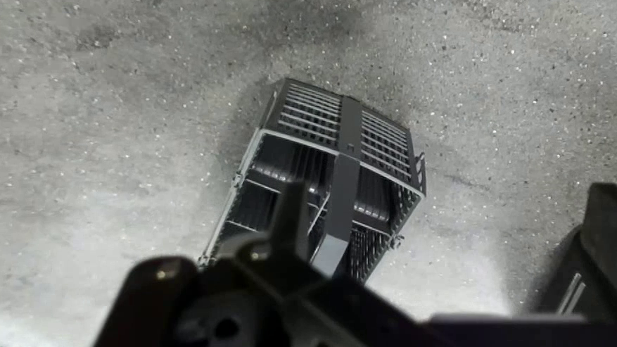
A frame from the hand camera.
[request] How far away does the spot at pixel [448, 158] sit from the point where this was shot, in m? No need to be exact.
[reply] 0.55 m.
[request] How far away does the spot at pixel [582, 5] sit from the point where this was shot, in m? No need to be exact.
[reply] 0.44 m.
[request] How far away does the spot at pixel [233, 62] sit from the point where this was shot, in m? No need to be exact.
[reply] 0.51 m.
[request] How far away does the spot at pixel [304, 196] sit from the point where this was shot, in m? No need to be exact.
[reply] 0.15 m.
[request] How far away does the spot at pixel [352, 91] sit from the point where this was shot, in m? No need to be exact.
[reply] 0.51 m.
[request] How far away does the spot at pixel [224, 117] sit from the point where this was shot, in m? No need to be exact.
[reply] 0.55 m.
